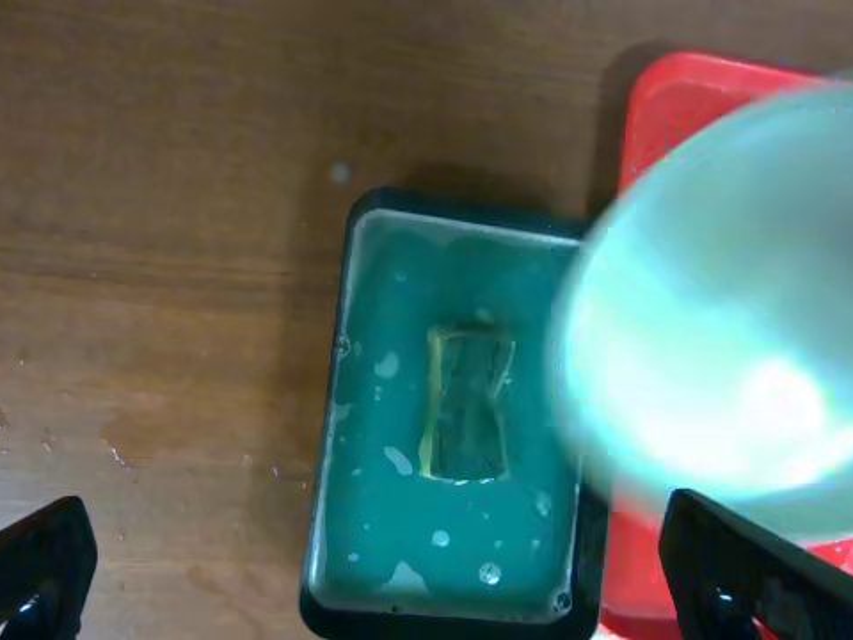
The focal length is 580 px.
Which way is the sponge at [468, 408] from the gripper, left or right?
Right

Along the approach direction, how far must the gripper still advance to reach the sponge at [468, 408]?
About 236 millimeters

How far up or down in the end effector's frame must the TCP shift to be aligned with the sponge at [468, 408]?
Down: 139 millimeters

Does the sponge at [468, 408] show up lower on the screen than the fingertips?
No

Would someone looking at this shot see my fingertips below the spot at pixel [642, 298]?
Yes

